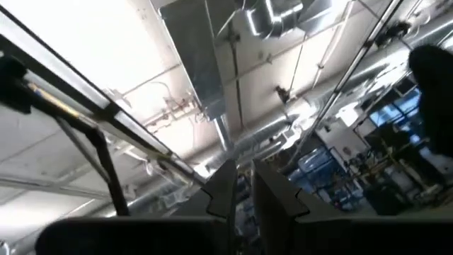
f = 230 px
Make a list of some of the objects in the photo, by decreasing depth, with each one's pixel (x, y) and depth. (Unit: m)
1. ceiling light: [349, 115], 5.827 m
2. silver metal air duct: [279, 120], 5.167 m
3. silver duct pipe: [306, 104], 5.080 m
4. silver metal air duct: [146, 193], 4.865 m
5. silver metal air duct: [436, 30], 4.461 m
6. silver duct pipe: [220, 123], 4.044 m
7. silver duct pipe: [264, 20], 2.667 m
8. silver metal air duct: [189, 24], 2.228 m
9. black metal frame: [107, 114], 1.604 m
10. black metal frame: [15, 93], 0.611 m

